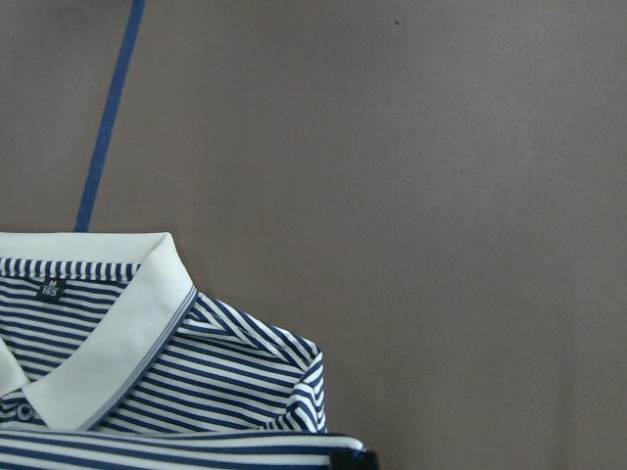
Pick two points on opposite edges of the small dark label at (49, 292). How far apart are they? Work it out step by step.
True size ~ 1.5 cm
Edge pixels: (46, 301), (55, 279)
Size in pixels = sqrt((55 - 46)**2 + (301 - 279)**2) = 24 px
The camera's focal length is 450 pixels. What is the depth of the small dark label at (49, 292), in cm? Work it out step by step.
Distance = focal length * true size / size in pixels = 450 * 1.5 / 24 = 28.1 cm
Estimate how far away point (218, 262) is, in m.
0.283
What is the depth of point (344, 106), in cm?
29.4
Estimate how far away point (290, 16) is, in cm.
31.3
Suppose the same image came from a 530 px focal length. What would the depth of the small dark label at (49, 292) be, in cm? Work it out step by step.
Distance = focal length * true size / size in pixels = 530 * 1.5 / 24 = 33.1 cm
